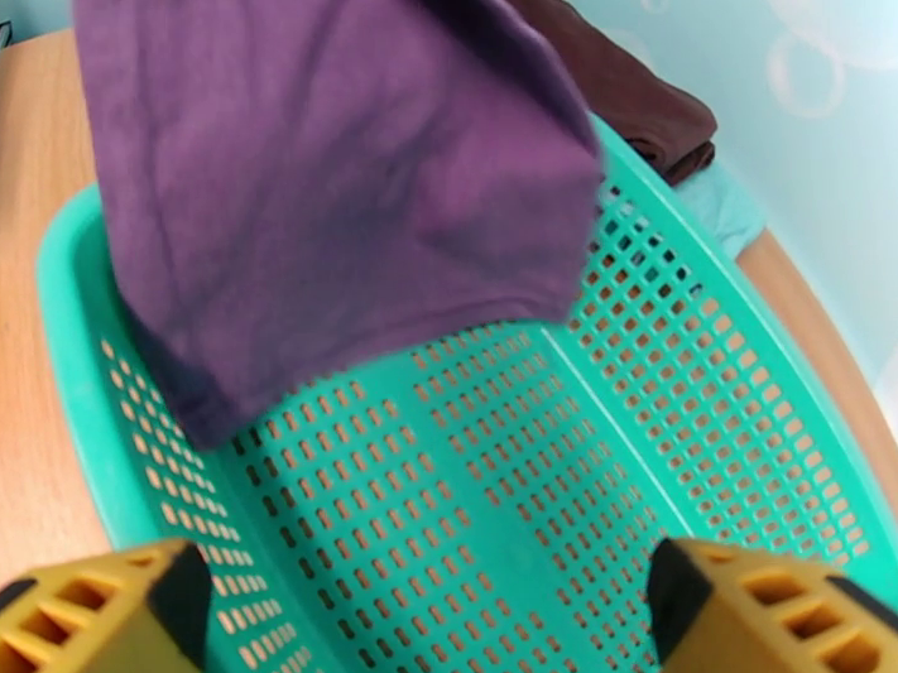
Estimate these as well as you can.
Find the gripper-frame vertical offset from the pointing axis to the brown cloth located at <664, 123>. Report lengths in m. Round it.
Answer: 0.05 m up.
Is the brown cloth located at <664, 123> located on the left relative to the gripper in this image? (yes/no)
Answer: No.
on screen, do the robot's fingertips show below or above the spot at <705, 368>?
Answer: Below.
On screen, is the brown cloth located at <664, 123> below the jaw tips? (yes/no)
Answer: No.
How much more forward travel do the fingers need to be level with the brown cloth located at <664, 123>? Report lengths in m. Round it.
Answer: About 0.34 m.
